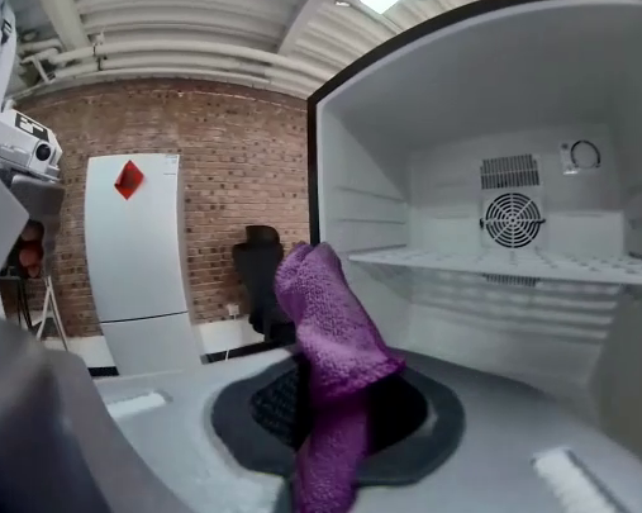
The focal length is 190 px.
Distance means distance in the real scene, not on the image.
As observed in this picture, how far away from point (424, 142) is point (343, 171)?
0.17 meters

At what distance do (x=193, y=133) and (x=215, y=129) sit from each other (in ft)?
0.62

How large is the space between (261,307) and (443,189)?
126.2cm

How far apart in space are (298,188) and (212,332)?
147.1 centimetres

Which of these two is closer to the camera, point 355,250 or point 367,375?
point 367,375

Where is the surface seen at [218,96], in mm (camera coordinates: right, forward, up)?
(-928, 1286, 1363)

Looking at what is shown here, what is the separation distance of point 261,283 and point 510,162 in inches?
54.81

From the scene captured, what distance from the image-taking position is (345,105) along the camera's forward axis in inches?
7.49

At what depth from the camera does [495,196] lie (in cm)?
20.7

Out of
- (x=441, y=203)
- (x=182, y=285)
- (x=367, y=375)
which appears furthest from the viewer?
(x=182, y=285)

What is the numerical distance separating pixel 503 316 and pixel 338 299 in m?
0.31

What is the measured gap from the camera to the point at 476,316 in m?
0.25

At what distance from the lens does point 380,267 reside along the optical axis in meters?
0.28

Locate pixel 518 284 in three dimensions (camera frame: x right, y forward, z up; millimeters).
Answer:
(285, 193, -43)

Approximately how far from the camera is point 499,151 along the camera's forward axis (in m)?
0.19

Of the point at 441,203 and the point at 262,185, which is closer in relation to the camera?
the point at 441,203

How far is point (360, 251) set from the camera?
25.0 centimetres

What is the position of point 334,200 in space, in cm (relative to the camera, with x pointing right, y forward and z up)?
(1.6, 22.0, 6.6)

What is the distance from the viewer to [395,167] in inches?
11.25

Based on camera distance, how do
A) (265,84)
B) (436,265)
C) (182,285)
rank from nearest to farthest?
(436,265), (182,285), (265,84)

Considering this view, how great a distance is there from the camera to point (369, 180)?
251mm

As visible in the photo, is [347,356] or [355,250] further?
[355,250]

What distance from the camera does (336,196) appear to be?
0.22 meters
